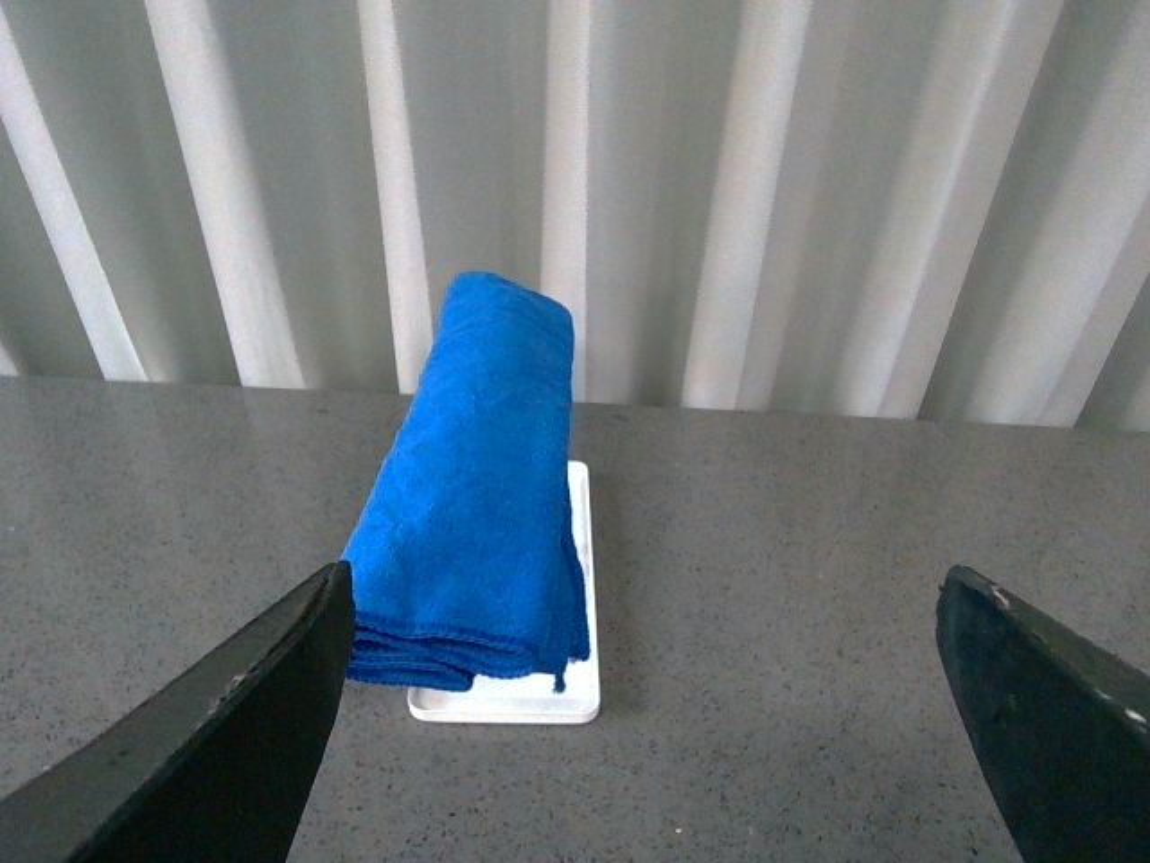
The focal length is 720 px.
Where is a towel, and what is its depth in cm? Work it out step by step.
Location: (475, 495)
Edges: (373, 487), (567, 478)
Apparent size = √((567 - 373)² + (487 - 478)²) = 194 px
Actual size ≈ 9.5 cm
Distance from the camera = focal length × actual size / apparent size = 720 × 9.5 / 194 = 35.3 cm
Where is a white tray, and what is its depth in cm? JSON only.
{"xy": [513, 693], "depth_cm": 41.0}
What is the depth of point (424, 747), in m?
0.382
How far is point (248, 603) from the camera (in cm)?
46.6
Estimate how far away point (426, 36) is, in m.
0.540
